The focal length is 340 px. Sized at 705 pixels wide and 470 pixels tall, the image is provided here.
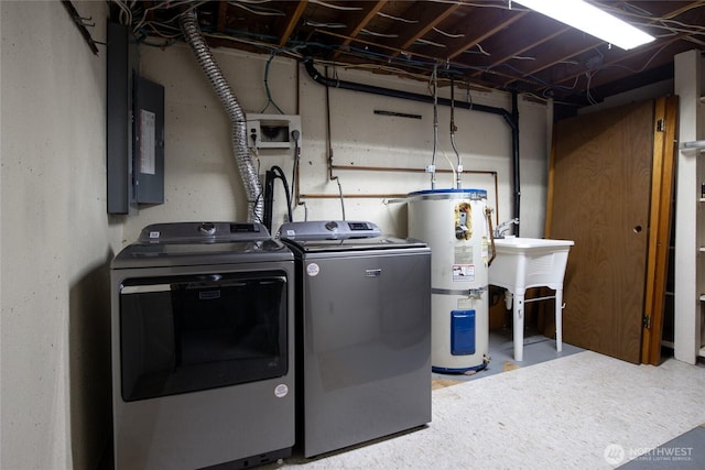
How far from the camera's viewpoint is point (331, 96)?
104 inches

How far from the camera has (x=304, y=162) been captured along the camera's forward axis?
2.57 meters

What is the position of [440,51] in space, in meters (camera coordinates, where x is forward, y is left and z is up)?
(2.61, -0.67, 1.41)

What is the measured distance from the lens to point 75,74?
1300 millimetres

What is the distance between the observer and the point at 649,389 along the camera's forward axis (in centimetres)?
223

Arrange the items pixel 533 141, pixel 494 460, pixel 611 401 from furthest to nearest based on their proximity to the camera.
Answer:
pixel 533 141 > pixel 611 401 > pixel 494 460

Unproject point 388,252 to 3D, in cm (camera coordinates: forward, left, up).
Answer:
(175, -18, -9)

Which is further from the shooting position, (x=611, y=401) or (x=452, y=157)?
(x=452, y=157)

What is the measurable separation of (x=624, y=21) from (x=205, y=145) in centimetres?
269

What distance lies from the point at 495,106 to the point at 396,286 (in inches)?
97.0

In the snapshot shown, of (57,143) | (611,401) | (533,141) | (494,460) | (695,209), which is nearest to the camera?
(57,143)

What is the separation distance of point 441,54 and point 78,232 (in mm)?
2563

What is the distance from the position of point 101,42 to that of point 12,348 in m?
1.45

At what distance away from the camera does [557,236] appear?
3.26 metres

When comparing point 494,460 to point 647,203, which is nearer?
point 494,460

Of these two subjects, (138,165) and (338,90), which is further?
(338,90)

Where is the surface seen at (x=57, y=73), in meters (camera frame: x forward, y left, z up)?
(1.14, 0.99, 0.54)

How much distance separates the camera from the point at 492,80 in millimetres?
3107

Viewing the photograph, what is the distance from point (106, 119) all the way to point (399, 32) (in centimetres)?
191

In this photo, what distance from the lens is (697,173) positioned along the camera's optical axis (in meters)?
2.53

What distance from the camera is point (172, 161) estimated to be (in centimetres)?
224

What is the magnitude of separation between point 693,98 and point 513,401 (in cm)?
257

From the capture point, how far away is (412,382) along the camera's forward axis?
1.80 m
